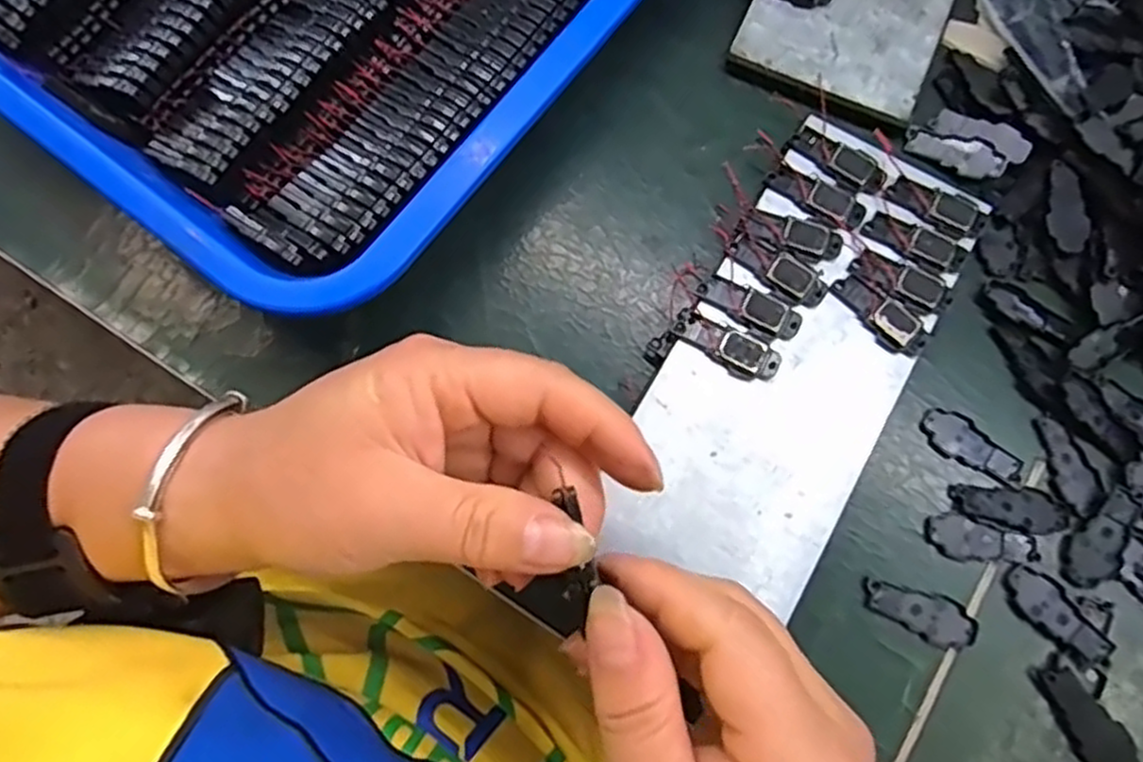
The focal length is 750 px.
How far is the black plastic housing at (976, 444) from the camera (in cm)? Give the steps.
Endpoints: (920, 419), (1022, 470)
Actual size ≈ 4.3 cm
Size in pixels = √((1022 - 920)² + (470 - 419)²) = 114 px
Depth = focal length × actual size / size in pixels = 750 × 4.3 / 114 = 28.3 cm
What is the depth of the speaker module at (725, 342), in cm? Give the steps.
Endpoints: (679, 316), (775, 374)
Actual size ≈ 4.1 cm
Size in pixels = √((775 - 679)² + (374 - 316)²) = 112 px
Depth = focal length × actual size / size in pixels = 750 × 4.1 / 112 = 27.5 cm
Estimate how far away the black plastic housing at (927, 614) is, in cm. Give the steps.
Endpoints: (862, 582), (974, 639)
Actual size ≈ 4.5 cm
Size in pixels = √((974 - 862)² + (639 - 582)²) = 126 px
Depth = focal length × actual size / size in pixels = 750 × 4.5 / 126 = 26.8 cm
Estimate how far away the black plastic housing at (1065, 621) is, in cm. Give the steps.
Endpoints: (1005, 573), (1110, 655)
Actual size ≈ 4.7 cm
Size in pixels = √((1110 - 1005)² + (655 - 573)²) = 133 px
Depth = focal length × actual size / size in pixels = 750 × 4.7 / 133 = 26.5 cm
